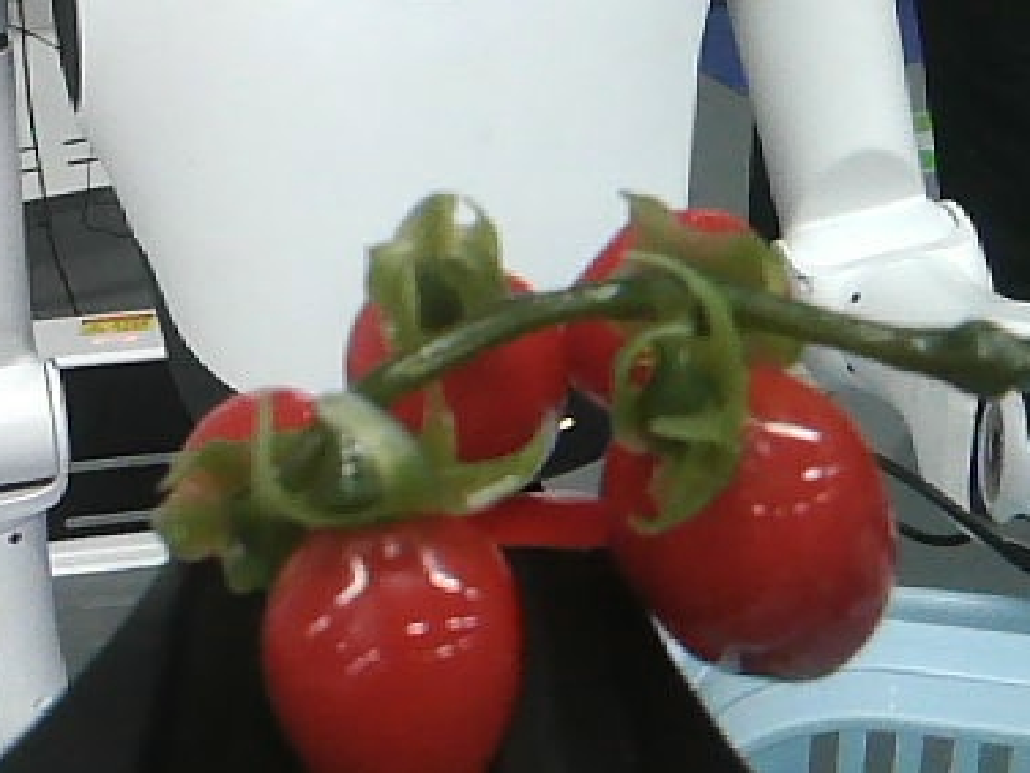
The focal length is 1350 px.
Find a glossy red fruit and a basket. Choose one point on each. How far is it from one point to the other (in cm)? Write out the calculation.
Glossy red fruit: pixel (771, 577), depth ≈ 9.7 cm
Basket: pixel (965, 768), depth ≈ 42.9 cm
Gap across the image ≈ 20.2 cm
Depth gap = 42.9 − 9.7 = 33.2 cm
Straight-line distance = √(gap across the image² + depth gap²) = √(20.2² + 33.2²) = 38.9 cm
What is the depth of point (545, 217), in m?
0.60
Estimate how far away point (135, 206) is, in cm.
62.7
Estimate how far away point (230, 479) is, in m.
0.10
